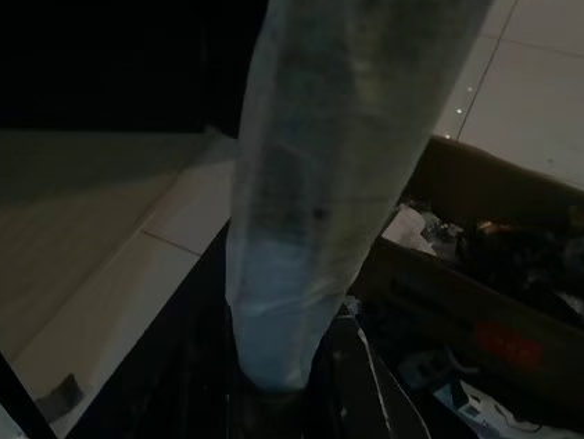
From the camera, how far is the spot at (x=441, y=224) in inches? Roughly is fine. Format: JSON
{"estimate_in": 40}
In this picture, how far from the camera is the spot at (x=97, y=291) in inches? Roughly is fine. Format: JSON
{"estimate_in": 36}
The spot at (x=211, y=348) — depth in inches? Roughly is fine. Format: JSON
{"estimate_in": 3}
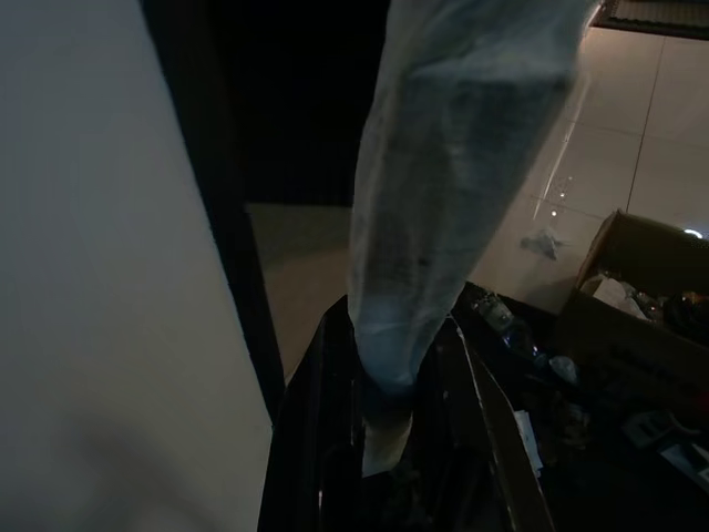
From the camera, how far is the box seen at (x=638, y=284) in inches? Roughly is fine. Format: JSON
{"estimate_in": 37}
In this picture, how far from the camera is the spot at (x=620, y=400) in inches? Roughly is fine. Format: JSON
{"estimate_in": 30}
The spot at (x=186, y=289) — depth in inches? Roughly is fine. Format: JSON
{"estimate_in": 12}
